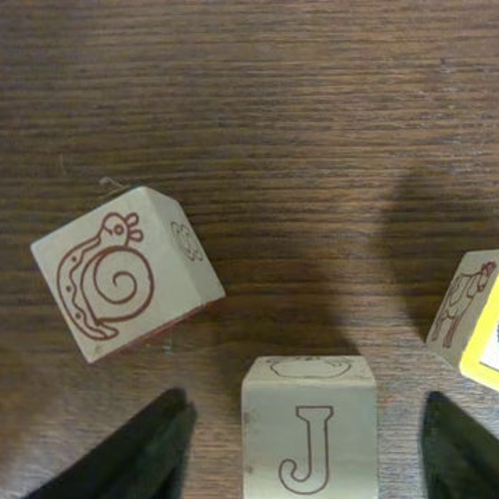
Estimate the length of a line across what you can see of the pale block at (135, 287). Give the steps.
True span ≈ 3.1 cm
Endpoints: (96, 209), (157, 331)
Apparent span = √((157 − 96)² + (331 − 209)²) = 136 px
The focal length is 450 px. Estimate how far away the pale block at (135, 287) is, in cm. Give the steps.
Distance = focal length × true span ÷ apparent span = 450 × 3.1 ÷ 136 = 10.3 cm
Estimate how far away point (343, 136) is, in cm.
13.3
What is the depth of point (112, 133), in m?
0.135
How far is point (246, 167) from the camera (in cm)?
13.4
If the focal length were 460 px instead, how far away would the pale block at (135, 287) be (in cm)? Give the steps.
Distance = focal length × true span ÷ apparent span = 460 × 3.1 ÷ 136 = 10.5 cm
